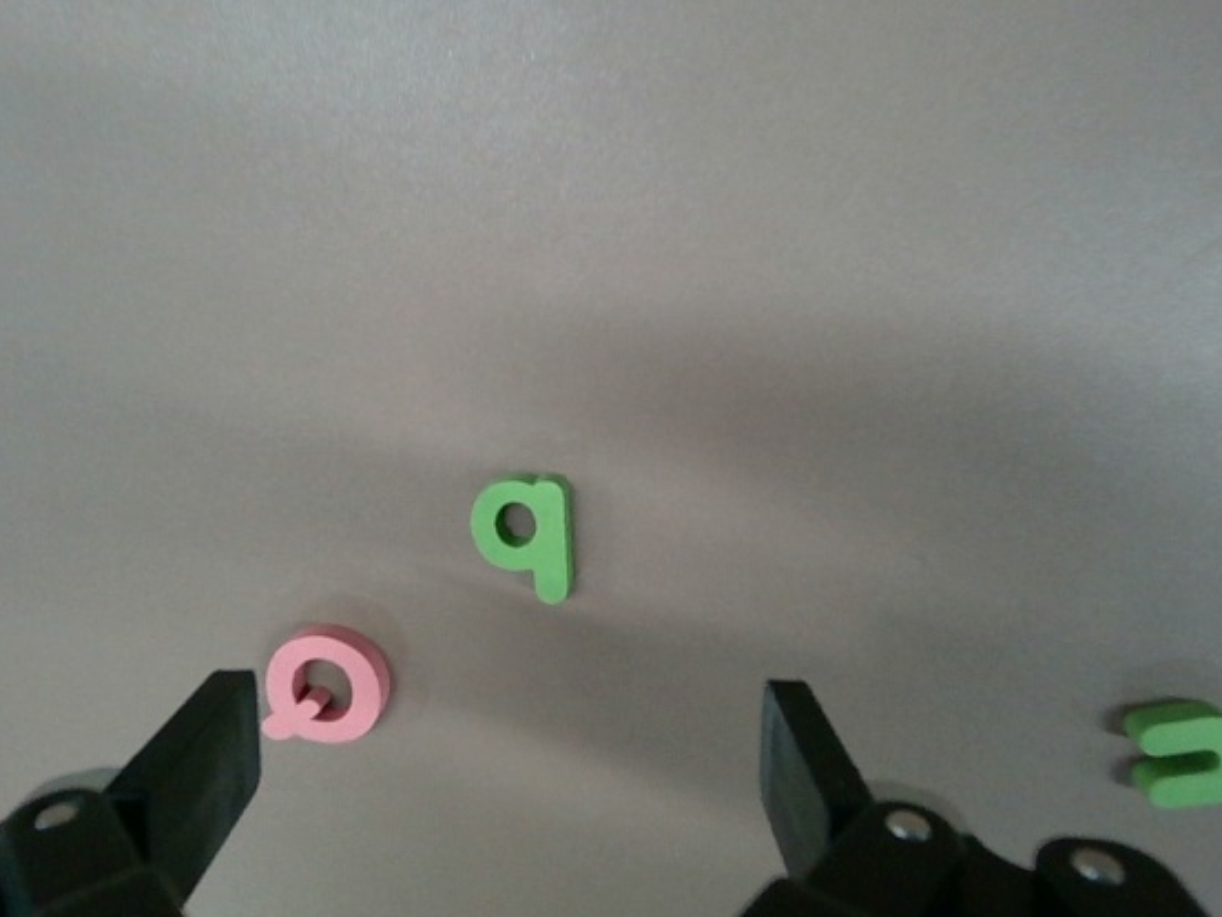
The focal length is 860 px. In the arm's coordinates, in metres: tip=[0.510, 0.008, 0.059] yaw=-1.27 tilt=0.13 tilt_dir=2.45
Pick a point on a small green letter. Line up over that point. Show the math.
Small green letter: at (545, 552)
Going straight down, the gripper lands at: (550, 598)
Gap right in the image ≈ 0.000 m
Gap up in the image ≈ 0.013 m
Image right, in the arm's axes = (cos(yaw), sin(yaw)) = (cos(-1.27), sin(-1.27)) = (0.296, -0.955)
Image up, in the arm's axes = (-sin(yaw), cos(yaw)) = (0.955, 0.296)
Move = gap right × image right + gap up × image up = 0.000 × (0.296, -0.955) + 0.013 × (0.955, 0.296) = (0.012, 0.004) m
Goal = tip + move = (0.510, 0.008) + (0.012, 0.004) = (0.522, 0.012) m
Length of the move = √(0.012² + 0.004²) = 0.013 m
Lined up before moving (within 0.02 m)? 0.013 < 0.02, so yes
